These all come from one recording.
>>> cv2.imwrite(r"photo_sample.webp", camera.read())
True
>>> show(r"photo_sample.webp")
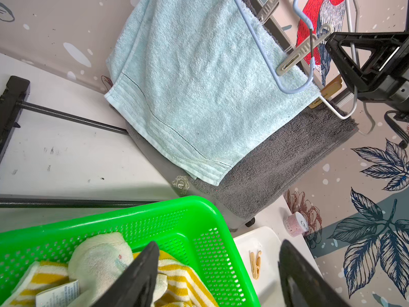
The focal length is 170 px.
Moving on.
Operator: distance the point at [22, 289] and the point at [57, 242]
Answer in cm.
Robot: 4.8 cm
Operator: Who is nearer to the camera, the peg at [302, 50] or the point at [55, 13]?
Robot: The peg at [302, 50]
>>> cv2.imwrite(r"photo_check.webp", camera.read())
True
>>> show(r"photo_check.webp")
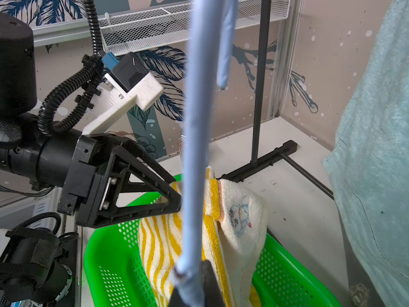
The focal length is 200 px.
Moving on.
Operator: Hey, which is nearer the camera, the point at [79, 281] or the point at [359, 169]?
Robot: The point at [359, 169]
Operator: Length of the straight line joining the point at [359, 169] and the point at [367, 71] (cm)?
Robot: 13.6 cm
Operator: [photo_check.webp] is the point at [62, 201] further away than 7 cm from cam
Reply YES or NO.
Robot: YES
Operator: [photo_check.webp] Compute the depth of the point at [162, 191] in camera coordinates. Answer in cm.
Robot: 18.8 cm
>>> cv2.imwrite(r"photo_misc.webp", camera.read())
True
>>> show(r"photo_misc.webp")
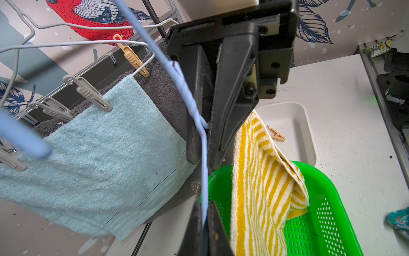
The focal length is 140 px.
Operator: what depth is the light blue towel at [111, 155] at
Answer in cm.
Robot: 27.2 cm
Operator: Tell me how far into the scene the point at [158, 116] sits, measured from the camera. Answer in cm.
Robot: 28.2 cm
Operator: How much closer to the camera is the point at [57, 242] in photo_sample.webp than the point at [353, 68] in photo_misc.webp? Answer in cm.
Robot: 29.3 cm
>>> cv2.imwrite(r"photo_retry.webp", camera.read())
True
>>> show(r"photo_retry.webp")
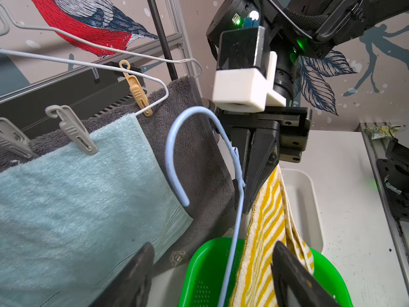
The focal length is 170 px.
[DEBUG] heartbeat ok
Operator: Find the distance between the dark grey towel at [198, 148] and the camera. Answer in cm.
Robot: 32.8 cm
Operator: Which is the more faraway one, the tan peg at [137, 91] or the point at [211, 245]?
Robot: The point at [211, 245]
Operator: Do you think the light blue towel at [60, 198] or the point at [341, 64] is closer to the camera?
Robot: The light blue towel at [60, 198]
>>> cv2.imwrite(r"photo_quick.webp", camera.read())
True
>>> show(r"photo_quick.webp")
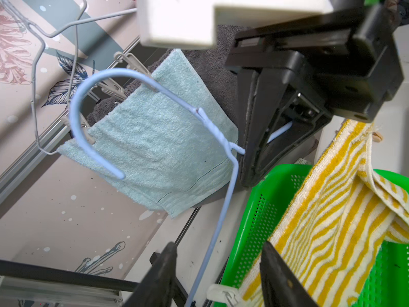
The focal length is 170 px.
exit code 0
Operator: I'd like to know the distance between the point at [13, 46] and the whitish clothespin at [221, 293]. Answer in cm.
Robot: 62.7 cm
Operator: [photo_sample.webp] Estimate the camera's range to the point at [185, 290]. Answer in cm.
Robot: 30.3 cm
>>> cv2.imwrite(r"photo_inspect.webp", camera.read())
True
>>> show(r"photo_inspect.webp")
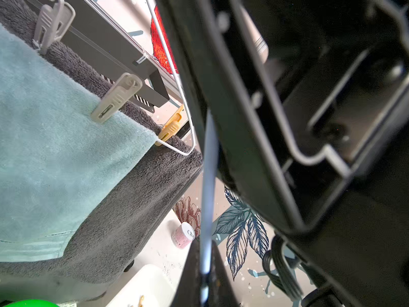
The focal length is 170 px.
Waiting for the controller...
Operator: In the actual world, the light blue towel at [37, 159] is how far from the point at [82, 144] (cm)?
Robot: 4.8 cm
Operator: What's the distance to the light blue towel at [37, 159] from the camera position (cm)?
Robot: 18.5 cm
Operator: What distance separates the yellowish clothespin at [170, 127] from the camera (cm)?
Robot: 23.6 cm
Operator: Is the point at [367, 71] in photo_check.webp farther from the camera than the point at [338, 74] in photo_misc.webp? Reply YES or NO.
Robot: NO
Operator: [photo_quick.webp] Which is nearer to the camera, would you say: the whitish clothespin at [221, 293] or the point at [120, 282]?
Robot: The whitish clothespin at [221, 293]
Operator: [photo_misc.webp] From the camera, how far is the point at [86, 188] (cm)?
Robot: 28.3 cm
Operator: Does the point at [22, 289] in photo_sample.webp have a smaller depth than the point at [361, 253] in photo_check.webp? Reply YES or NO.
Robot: YES
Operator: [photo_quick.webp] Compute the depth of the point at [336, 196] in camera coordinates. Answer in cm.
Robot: 20.4 cm
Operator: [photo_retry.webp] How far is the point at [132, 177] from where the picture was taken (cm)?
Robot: 25.8 cm
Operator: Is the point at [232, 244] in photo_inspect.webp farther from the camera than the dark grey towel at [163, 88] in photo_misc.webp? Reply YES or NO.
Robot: YES
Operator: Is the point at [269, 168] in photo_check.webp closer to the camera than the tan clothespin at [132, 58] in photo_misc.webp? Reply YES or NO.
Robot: NO
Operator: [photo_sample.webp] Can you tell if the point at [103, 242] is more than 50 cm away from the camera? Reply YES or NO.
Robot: NO
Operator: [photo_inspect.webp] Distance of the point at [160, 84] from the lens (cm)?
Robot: 50.2 cm
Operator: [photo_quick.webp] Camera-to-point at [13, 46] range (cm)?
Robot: 42.2 cm
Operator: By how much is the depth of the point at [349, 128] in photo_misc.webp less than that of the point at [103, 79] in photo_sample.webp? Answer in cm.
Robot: 13.9 cm
